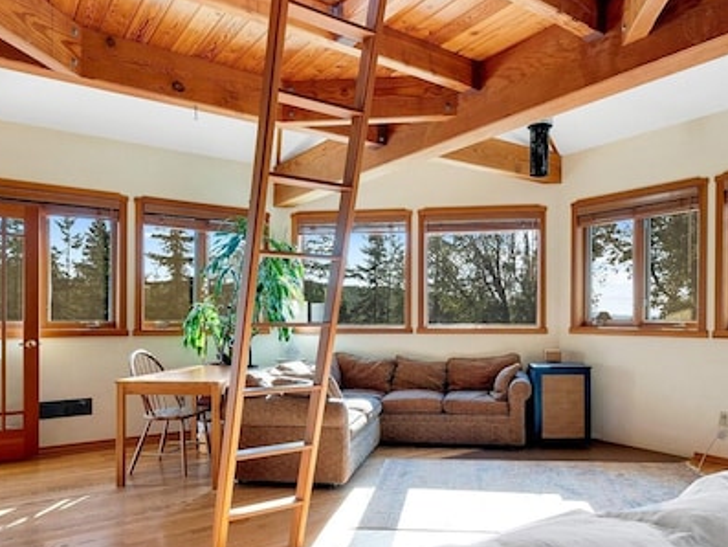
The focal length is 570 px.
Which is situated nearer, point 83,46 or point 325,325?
point 325,325

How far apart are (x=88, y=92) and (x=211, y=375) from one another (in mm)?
2330

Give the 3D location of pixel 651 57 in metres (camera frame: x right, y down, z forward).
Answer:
(1.27, -0.94, 2.46)

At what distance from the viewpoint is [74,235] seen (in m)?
5.19

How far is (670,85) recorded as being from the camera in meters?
4.07

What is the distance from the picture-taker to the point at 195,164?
5689mm

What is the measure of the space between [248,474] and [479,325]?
2896 mm

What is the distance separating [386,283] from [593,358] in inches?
88.8

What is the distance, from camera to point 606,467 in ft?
13.6

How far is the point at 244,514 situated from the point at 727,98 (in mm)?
4317

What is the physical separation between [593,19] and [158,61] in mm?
2286

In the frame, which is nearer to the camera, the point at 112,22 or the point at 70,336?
the point at 112,22

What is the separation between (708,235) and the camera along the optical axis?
170 inches

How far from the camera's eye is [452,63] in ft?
10.6

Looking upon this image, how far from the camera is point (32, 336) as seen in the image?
473 cm

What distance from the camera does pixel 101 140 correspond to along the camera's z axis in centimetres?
525

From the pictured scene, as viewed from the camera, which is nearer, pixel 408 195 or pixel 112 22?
pixel 112 22

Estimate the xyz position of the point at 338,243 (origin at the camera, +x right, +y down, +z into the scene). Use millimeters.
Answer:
(-106, -129, 2578)

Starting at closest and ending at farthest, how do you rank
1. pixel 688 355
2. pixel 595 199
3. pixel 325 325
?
1. pixel 325 325
2. pixel 688 355
3. pixel 595 199

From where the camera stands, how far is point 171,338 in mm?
5483

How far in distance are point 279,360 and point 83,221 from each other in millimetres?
2224

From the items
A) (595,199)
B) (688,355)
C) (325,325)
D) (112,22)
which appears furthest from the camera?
(595,199)

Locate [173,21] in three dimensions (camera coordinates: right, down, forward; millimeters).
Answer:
(-944, -1258, 3058)
